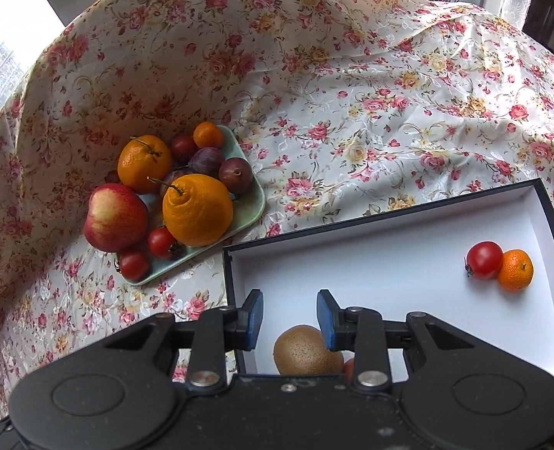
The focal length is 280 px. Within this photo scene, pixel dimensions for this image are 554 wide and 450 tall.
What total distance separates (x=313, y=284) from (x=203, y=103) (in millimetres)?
243

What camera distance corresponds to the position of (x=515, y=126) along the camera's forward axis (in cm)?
23.8

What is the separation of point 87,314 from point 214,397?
1.110 ft

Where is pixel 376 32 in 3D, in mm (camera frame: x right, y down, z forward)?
(151, -299, 353)

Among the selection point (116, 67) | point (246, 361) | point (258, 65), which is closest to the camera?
point (246, 361)

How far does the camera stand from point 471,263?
0.698 ft

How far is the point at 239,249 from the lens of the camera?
0.807 feet

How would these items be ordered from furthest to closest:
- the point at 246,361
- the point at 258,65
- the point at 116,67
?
1. the point at 258,65
2. the point at 116,67
3. the point at 246,361

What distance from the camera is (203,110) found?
324 millimetres

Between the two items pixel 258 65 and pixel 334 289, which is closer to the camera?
pixel 334 289

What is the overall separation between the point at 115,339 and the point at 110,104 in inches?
11.41

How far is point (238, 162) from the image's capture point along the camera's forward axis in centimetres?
27.8

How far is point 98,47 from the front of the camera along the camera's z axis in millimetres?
219

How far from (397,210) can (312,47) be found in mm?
264

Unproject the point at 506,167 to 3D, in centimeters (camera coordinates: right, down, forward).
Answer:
(25.9, -6.6, 24.4)

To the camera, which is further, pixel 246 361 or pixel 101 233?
pixel 101 233

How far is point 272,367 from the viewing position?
234 mm

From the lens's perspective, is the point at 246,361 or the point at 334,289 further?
the point at 334,289

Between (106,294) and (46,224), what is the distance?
0.154 meters

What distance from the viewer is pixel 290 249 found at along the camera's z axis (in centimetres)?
26.2

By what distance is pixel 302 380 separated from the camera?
0.188 feet

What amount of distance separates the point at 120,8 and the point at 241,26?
0.465 feet

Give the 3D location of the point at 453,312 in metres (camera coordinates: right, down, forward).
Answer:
(0.159, 0.081, 0.217)
